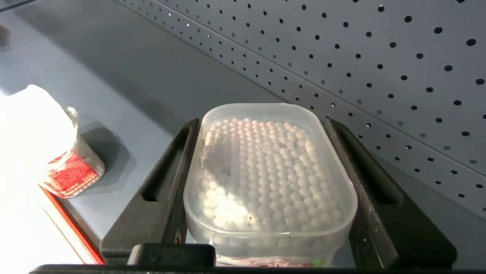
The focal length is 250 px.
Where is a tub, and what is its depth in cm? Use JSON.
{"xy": [265, 189], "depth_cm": 10.3}
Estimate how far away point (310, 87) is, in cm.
34.1
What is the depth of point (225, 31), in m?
0.39
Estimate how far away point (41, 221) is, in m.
0.28
